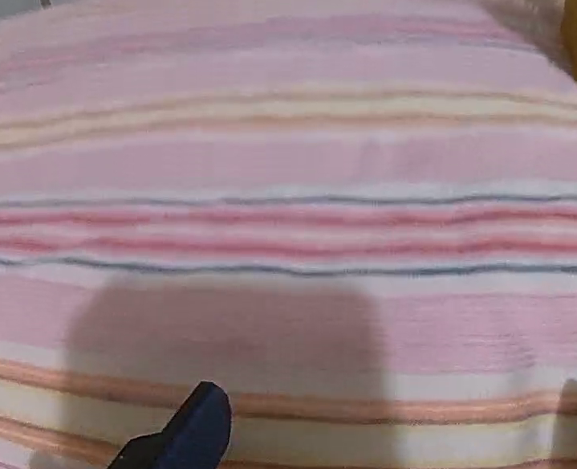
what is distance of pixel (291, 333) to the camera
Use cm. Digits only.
13.8
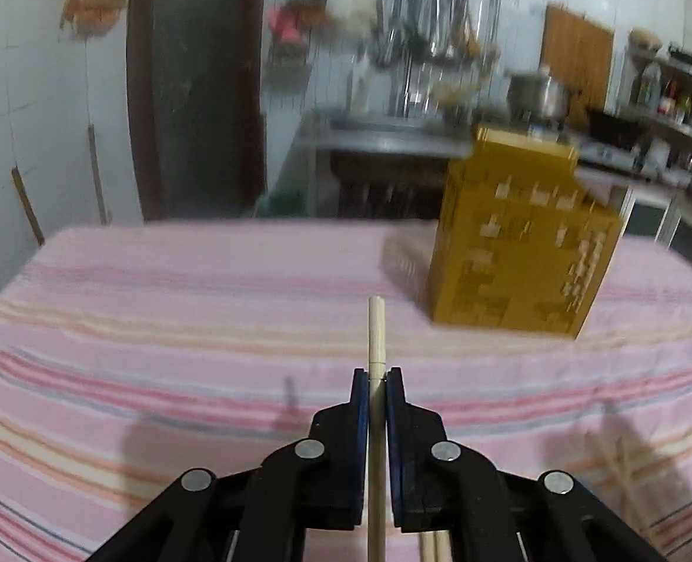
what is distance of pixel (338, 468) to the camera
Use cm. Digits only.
7.1
